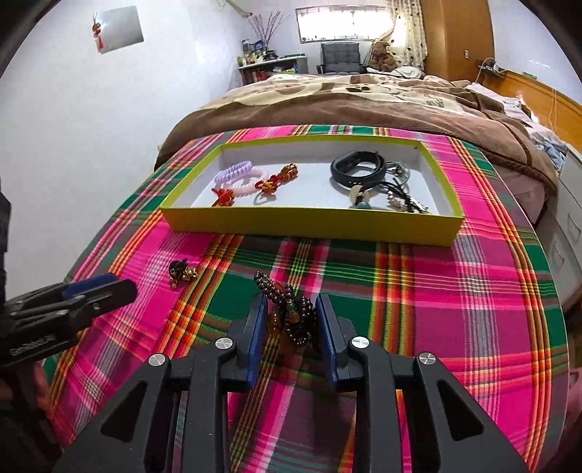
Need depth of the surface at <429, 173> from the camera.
That's 20.5 centimetres.

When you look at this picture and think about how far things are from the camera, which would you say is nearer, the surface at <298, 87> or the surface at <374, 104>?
The surface at <374, 104> is closer.

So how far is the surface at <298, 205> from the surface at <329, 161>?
~9.3 centimetres

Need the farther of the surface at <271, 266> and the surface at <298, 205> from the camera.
The surface at <298, 205> is further away.

